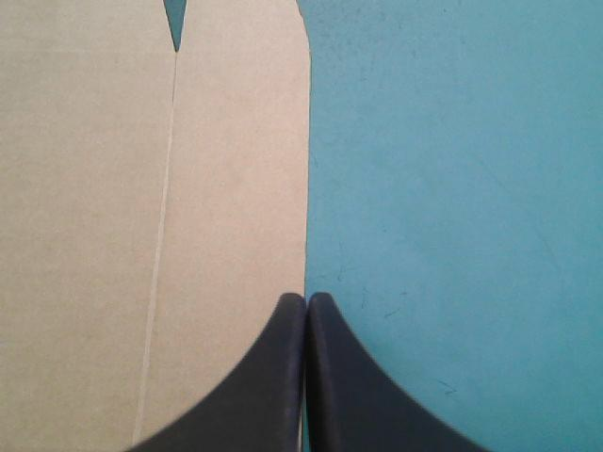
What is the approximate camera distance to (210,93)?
0.347 meters

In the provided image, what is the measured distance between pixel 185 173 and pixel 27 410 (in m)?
0.179

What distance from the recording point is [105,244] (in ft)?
1.052

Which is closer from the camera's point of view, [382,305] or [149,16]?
[382,305]

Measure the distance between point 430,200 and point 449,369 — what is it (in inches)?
4.30

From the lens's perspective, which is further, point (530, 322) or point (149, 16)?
point (149, 16)

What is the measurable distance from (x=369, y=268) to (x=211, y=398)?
24.4 centimetres

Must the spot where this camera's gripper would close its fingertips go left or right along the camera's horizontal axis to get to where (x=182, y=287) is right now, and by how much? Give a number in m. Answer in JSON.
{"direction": "left", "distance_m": 0.080}

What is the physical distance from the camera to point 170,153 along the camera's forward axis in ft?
1.102

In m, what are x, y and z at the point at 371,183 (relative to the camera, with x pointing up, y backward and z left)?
(0.015, -0.324, -0.050)

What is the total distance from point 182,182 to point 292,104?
0.097m

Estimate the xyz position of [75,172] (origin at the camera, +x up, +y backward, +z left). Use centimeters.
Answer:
(2.2, -33.5, 16.0)

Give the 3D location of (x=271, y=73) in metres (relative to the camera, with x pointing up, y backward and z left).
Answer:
(0.097, -0.348, 0.021)

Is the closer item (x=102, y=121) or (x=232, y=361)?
(x=232, y=361)

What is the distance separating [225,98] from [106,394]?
0.214 meters

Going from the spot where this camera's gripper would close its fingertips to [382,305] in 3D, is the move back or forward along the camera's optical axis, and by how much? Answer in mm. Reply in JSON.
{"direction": "forward", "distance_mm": 180}

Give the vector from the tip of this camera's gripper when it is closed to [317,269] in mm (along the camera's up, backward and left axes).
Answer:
(-12, -188, -10)

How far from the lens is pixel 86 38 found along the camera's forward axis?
14.26 inches

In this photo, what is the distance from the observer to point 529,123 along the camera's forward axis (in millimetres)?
328

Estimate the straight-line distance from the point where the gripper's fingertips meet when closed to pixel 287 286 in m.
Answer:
0.187

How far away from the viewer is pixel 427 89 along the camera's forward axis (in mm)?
339

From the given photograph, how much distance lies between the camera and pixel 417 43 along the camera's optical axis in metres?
0.349

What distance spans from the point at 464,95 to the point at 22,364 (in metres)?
0.349

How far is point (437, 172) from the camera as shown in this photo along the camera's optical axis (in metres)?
0.323

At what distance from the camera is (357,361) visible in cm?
8.6
